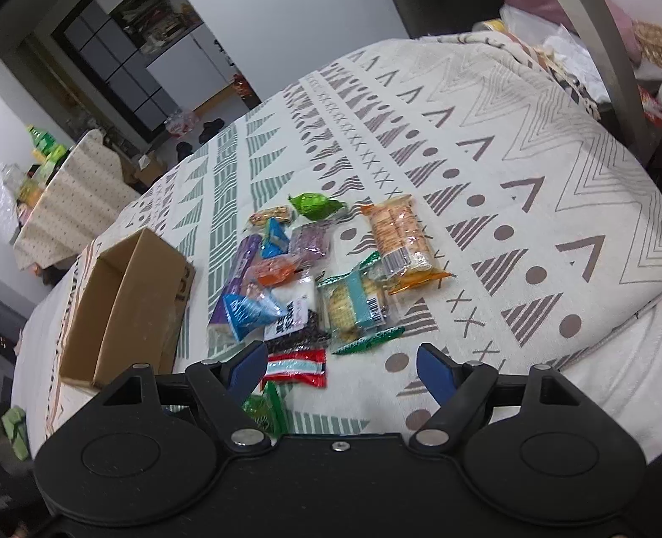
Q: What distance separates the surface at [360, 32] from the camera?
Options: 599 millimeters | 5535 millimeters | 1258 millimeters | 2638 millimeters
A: 1258 millimeters
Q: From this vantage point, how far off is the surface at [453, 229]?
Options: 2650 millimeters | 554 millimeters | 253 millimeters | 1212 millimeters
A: 253 millimeters
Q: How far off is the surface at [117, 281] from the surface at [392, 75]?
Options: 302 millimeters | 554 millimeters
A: 554 millimeters
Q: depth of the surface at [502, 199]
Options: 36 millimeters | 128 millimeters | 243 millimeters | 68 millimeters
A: 243 millimeters
